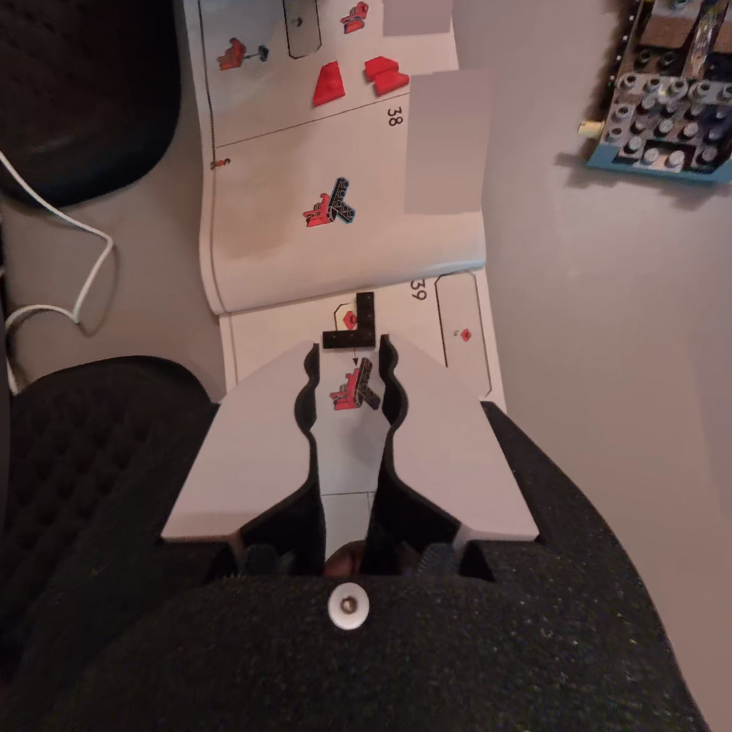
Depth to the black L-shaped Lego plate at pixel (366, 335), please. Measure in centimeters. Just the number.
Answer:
15.4
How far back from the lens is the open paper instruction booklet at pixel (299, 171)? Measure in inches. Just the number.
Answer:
6.5
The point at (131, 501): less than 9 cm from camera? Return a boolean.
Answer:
true
